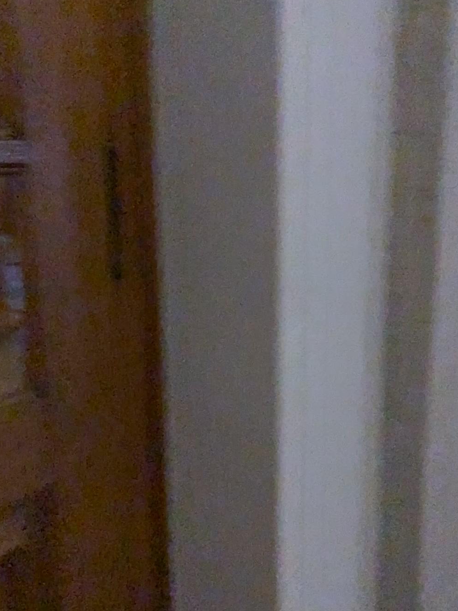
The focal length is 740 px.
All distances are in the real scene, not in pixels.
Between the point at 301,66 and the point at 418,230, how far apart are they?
0.52 meters

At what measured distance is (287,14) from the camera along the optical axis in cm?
121

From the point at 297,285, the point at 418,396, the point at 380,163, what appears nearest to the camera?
the point at 297,285

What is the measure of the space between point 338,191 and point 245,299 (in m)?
0.29

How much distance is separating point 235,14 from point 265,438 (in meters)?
0.71

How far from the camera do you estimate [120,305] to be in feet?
4.06

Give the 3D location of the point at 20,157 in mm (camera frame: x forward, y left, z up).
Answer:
(1074, 297, 211)

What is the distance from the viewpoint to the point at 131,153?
3.89 ft

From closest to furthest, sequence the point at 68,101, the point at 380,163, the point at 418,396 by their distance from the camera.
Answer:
1. the point at 68,101
2. the point at 380,163
3. the point at 418,396

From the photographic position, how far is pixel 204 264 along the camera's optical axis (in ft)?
4.21

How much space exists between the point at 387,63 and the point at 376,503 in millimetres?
1013

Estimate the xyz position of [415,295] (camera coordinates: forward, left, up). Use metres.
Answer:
(1.64, -0.42, 0.02)

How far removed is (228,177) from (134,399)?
414 mm

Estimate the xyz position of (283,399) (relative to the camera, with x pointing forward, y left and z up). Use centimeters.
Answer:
(136, -10, -18)

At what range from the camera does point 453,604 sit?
2226 millimetres

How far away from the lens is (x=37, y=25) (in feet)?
3.62

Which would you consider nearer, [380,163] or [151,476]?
[151,476]

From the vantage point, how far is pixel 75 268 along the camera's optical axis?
1181 millimetres

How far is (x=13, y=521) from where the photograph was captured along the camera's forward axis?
1.12 m

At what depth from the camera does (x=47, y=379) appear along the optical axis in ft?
3.87

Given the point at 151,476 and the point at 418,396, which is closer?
the point at 151,476

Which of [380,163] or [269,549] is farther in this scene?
[380,163]

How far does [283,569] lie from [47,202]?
0.84m
